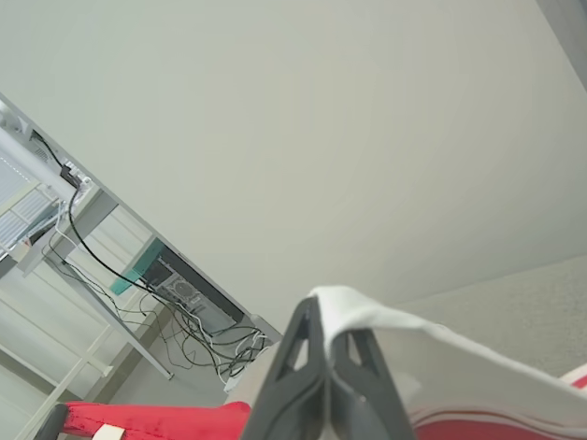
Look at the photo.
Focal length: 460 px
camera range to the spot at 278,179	0.850 m
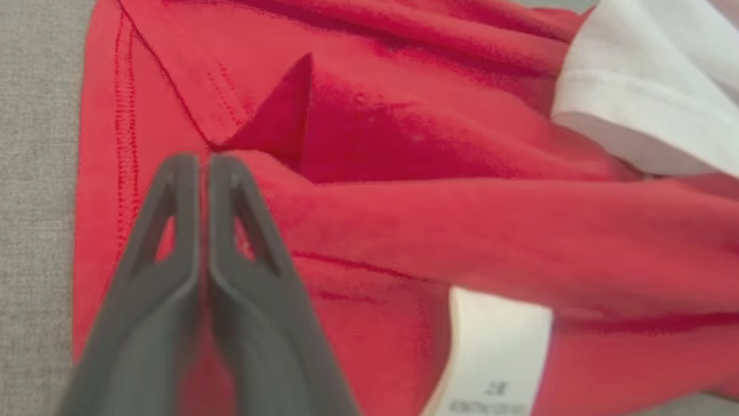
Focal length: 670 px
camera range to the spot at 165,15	0.237 m
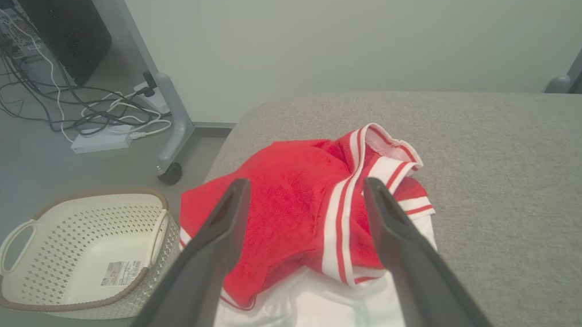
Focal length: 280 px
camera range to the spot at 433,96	0.358 m
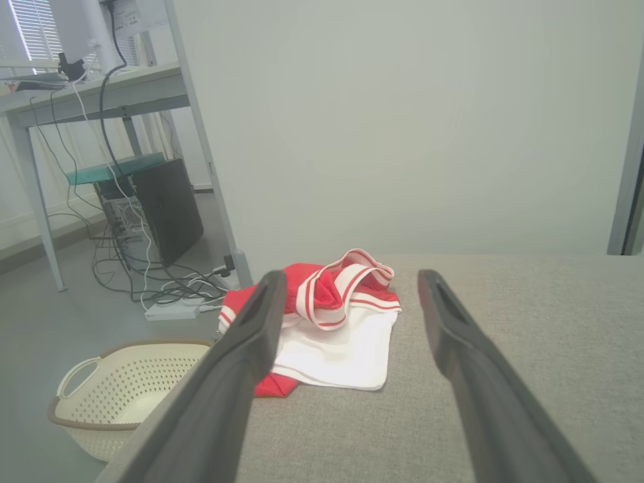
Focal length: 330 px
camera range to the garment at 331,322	0.303 m
